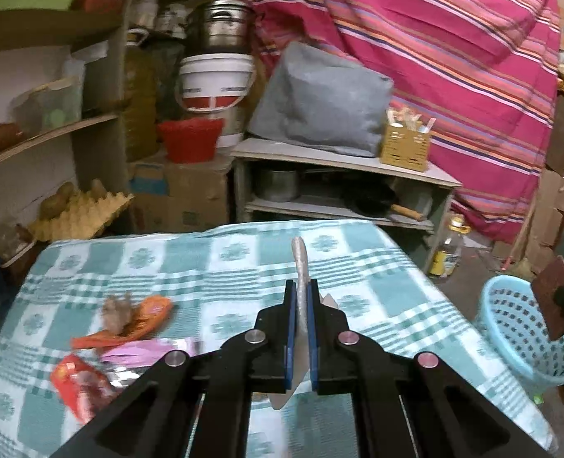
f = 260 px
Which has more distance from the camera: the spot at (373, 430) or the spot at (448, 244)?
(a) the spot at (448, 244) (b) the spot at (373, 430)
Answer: (a) the spot at (448, 244)
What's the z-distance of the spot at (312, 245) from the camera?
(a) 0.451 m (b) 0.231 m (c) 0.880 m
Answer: (a) 0.451 m
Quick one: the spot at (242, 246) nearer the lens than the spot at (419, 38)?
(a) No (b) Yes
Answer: (b) Yes
